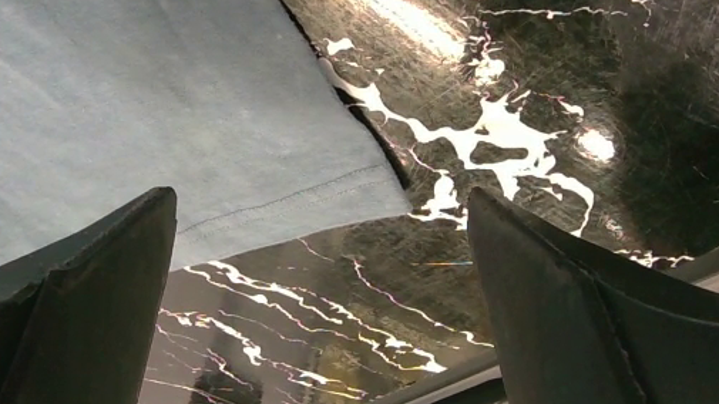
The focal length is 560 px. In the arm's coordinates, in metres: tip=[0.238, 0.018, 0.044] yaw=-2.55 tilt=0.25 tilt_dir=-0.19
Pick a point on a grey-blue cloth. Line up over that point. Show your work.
Grey-blue cloth: at (79, 44)
Spot straight below the gripper: (340, 120)
Error right in the picture ≈ -0.082 m
Error up in the picture ≈ 0.021 m
Picture right, in the arm's axes = (cos(yaw), sin(yaw)) = (cos(-2.55), sin(-2.55)) = (-0.830, -0.558)
Picture up, in the arm's axes = (-sin(yaw), cos(yaw)) = (0.558, -0.830)
Move = error right · picture right + error up · picture up = -0.082 · (-0.830, -0.558) + 0.021 · (0.558, -0.830) = (0.080, 0.028) m
New position = tip + move = (0.238, 0.018) + (0.080, 0.028) = (0.318, 0.046) m
Distance to move = √(0.080² + 0.028²) = 0.085 m
Lined up before the move (within 0.02 m)? 0.085 ≥ 0.02, so no
